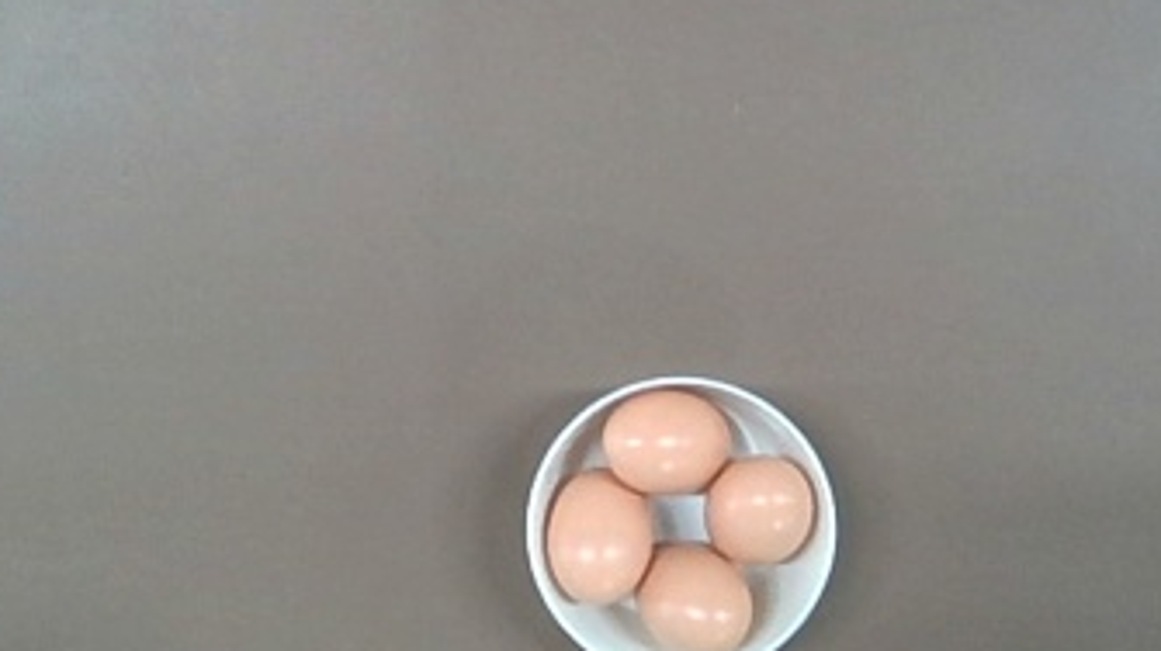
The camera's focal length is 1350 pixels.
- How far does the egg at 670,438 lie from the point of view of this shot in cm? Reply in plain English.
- Somewhere near 52 cm.
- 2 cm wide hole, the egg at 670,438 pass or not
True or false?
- False.
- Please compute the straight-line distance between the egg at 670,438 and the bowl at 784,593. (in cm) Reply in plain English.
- Just about 8 cm.
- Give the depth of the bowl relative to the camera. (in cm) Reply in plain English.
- About 53 cm from the camera.
